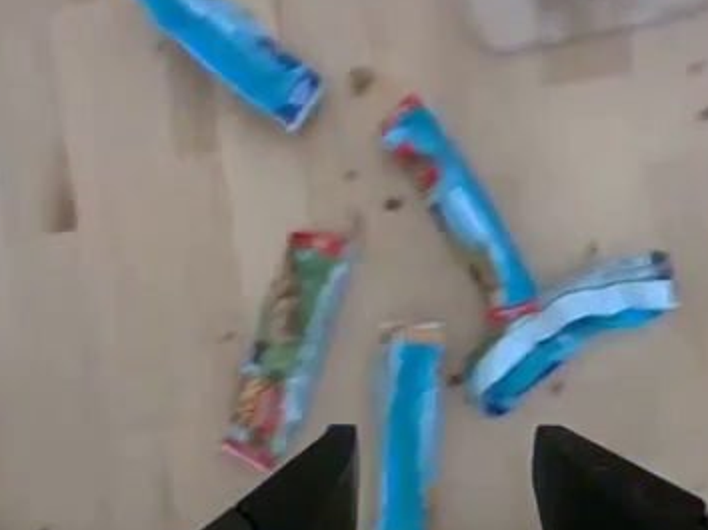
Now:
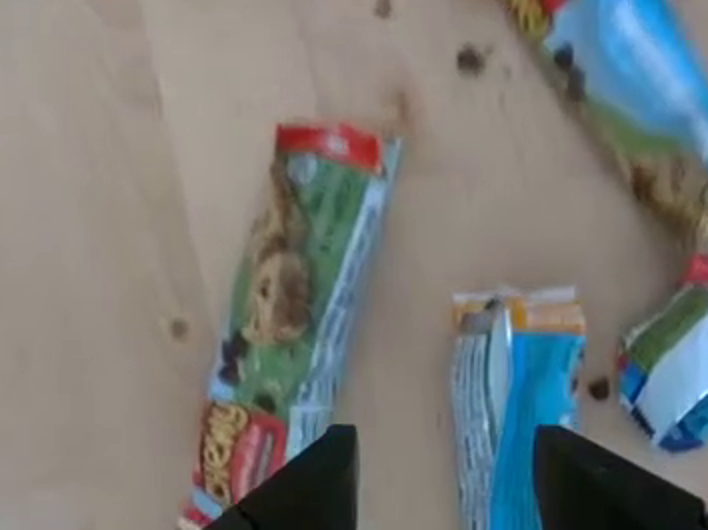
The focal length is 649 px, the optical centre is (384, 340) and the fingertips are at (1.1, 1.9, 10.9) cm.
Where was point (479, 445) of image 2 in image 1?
[386, 397]
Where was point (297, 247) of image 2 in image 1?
[296, 294]
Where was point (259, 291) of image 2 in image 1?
[277, 315]
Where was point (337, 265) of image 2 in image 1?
[316, 305]
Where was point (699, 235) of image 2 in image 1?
[492, 299]
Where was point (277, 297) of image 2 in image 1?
[285, 319]
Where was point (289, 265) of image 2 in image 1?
[292, 303]
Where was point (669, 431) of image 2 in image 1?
[484, 399]
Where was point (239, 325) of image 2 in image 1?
[264, 333]
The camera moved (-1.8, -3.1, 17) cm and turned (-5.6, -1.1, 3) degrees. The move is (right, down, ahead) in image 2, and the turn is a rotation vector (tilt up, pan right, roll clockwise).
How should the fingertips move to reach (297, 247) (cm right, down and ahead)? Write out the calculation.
Match in image 1: (296, 294)
Lens distortion: small, but there's too little parallax to triangulate reliably
Depth by eye ~ 18.5 cm
Right of the camera = (x - centre x) * depth / focal length = (297 - 384) * 18.5 / 649 = -2.5 cm
Down from the camera = (y - centre y) * depth / focal length = (247 - 340) * 18.5 / 649 = -2.7 cm
Offset = (right, down, depth) - fingertips = (-2.5, -2.7, 18.5) - (1.1, 1.9, 10.9) = (-3.6, -4.6, 7.6) cm
Would closing now pinch that exact spot? no
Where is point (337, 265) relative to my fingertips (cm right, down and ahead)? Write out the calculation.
Match in image 1: (316, 305)
Lens distortion: small, but there's too little parallax to triangulate reliably
Depth by eye ~ 18.3 cm
Right of the camera = (x - centre x) * depth / focal length = (337 - 384) * 18.3 / 649 = -1.3 cm
Down from the camera = (y - centre y) * depth / focal length = (265 - 340) * 18.3 / 649 = -2.1 cm
Offset = (right, down, depth) - fingertips = (-1.3, -2.1, 18.3) - (1.1, 1.9, 10.9) = (-2.4, -4.0, 7.4) cm
Would closing now pinch that exact spot? no
